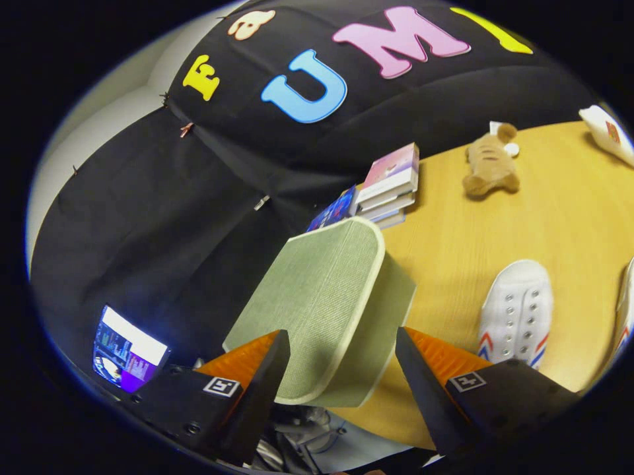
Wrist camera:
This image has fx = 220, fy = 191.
which is nearer, the spot at (158,240) or the wooden table located at (457,243)
the wooden table located at (457,243)
Of the brown plush toy located at (491,165) and the spot at (162,265), which sits deeper in the scene?
the spot at (162,265)
Give an estimate of the distance between the spot at (298,151) and the wooden table located at (457,243). Give it in centimeters.
80.5 cm
How far away does the spot at (298,151) sit from the point where this was shot? Give it in centimeters.
89.9 cm
How far away from the viewer does the spot at (439,119) sit? Give it in centimeters.
50.8 cm
Report the depth value at the spot at (444,330). Give it in centimeters.
22.9 cm
